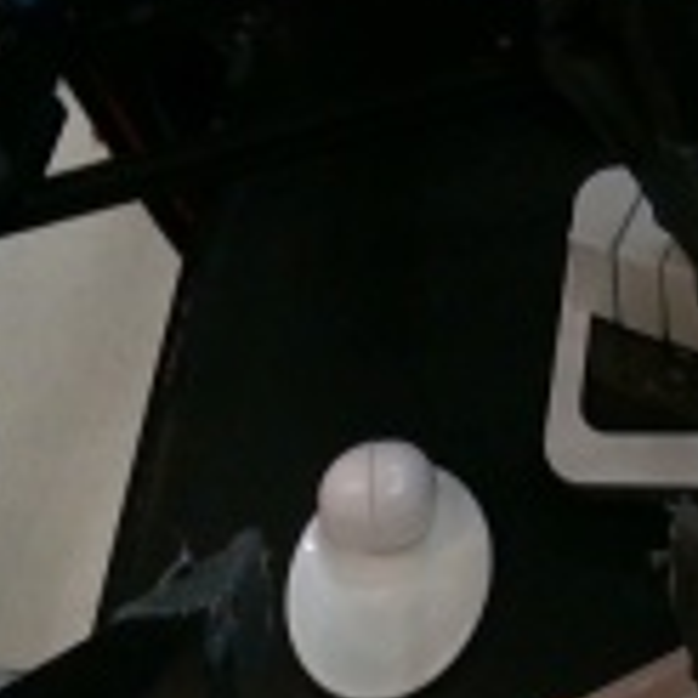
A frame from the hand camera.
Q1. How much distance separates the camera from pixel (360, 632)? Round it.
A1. 41 cm

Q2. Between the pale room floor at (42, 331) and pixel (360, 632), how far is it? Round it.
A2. 143 cm

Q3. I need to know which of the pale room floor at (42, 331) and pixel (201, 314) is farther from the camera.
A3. the pale room floor at (42, 331)

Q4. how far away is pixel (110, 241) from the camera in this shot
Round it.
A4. 182 cm

